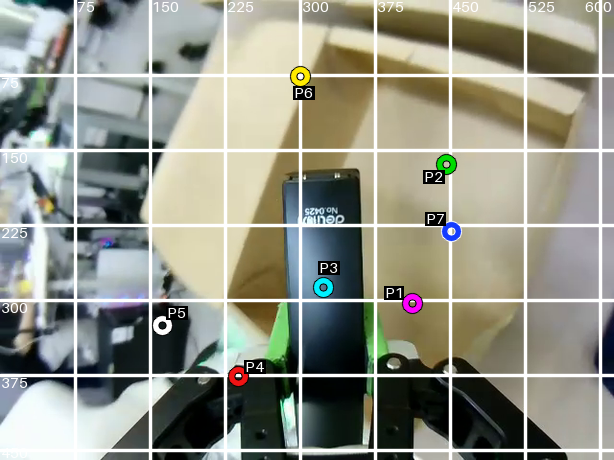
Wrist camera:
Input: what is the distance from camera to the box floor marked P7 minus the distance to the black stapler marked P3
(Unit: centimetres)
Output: 12.1 cm.
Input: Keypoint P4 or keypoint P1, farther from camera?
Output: Keypoint P1.
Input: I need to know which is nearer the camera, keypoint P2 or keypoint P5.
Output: Keypoint P2.
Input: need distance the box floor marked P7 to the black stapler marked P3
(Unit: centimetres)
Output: 16.1 cm.
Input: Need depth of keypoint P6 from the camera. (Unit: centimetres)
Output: 23.7 cm.
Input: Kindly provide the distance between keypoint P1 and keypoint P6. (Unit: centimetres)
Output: 19.4 cm.
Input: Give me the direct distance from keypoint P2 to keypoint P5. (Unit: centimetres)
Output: 178.2 cm.
